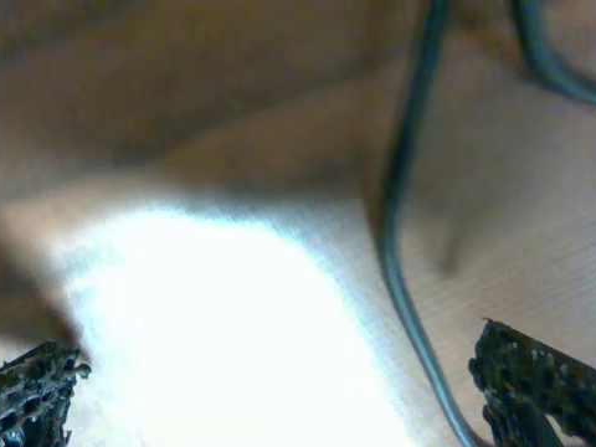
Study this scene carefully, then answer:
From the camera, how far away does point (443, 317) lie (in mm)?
124

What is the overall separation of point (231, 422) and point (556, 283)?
0.355 feet

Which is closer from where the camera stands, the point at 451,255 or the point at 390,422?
the point at 451,255

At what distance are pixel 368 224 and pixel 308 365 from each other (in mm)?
48

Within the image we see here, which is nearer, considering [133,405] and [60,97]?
[60,97]

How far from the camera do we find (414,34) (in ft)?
0.270

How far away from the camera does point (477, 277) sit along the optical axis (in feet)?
0.391

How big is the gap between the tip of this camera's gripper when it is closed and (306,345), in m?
0.024

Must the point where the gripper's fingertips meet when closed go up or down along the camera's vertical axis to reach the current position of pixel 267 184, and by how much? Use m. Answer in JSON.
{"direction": "up", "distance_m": 0.043}

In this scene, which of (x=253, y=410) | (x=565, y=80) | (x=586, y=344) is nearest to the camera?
(x=565, y=80)

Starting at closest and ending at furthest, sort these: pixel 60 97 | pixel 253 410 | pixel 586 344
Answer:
1. pixel 60 97
2. pixel 253 410
3. pixel 586 344

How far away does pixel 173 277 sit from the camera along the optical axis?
0.310ft

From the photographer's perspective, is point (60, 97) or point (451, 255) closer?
point (60, 97)

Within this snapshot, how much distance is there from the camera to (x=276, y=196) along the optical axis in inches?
3.60

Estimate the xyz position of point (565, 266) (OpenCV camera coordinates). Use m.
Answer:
(0.078, 0.013, 0.126)

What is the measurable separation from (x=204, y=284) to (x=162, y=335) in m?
0.019

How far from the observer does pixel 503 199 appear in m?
0.108

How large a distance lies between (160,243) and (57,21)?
47mm

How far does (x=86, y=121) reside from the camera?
2.89 inches

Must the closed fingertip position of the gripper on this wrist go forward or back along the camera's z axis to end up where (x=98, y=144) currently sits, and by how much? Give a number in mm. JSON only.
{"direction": "back", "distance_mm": 18}

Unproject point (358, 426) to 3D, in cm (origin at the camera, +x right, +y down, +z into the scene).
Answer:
(2.0, 7.0, 14.0)

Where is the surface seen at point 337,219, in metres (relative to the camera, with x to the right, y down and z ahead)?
(0.009, -0.001, 0.098)

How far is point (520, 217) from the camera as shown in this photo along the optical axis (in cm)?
11.2

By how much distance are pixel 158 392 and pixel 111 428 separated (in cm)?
2.0

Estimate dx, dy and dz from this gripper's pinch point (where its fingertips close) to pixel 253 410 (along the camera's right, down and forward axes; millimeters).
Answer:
(-5, 24, 29)

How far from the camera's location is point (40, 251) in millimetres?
83

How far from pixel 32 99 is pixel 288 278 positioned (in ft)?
0.223
